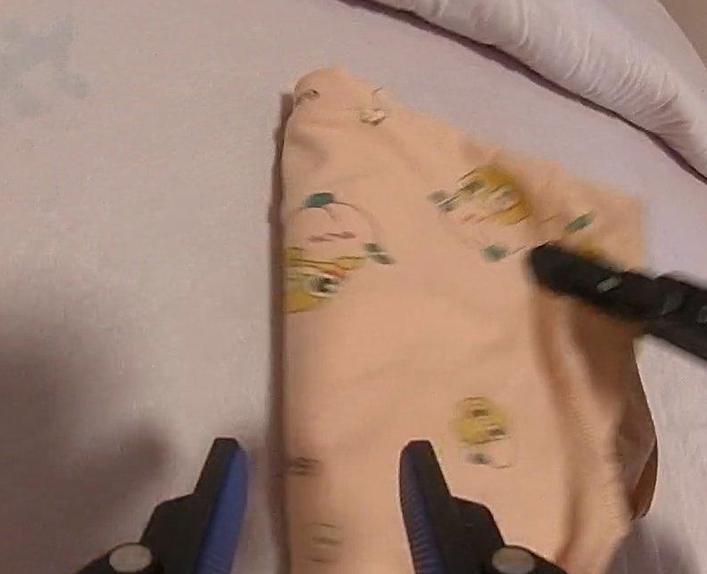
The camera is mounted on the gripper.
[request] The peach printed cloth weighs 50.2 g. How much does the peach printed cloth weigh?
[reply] The peach printed cloth weighs 50.2 g.
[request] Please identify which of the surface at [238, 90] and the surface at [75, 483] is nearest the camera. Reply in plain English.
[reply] The surface at [238, 90] and the surface at [75, 483] differ in depth, and the closer of them is the surface at [75, 483].
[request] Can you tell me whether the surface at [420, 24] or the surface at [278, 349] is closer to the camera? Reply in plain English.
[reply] Of the surface at [278, 349] and the surface at [420, 24], the one nearer the lens is the surface at [278, 349].
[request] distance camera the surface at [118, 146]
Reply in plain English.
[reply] The estimated depth of the surface at [118, 146] from the camera is 194mm.
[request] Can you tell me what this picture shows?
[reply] A gripper's two jaws are held over a folded, printed piece of clothing or cloth lying on a pale sheet, with another dark tool reaching in from the right.
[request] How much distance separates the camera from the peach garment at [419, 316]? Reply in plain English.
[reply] The estimated depth of the peach garment at [419, 316] from the camera is 210mm.
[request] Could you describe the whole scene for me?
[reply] A folded peach cloth with scattered yellow and green prints lies on a pale, sheet-like surface, with a bunched ridge of similar fabric at the upper right. Two black gripper jaws with blue inner faces poke in from the bottom edge, and a blurry black tool extends over the cloth from the right.
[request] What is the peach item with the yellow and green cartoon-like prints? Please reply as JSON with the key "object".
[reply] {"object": "folded piece of fabric, likely a garment"}
